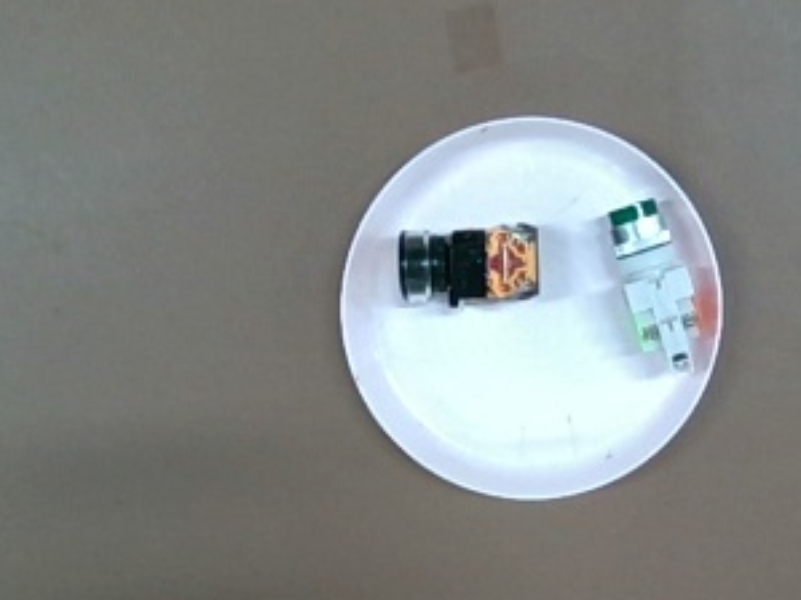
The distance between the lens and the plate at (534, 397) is 520 mm.
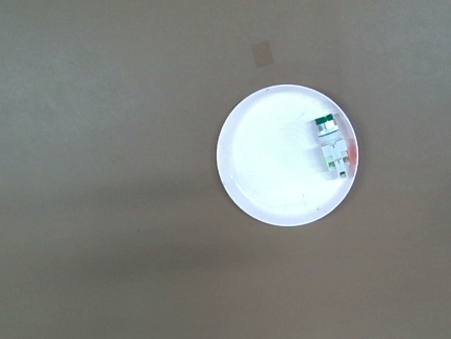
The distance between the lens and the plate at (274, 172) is 542 mm.
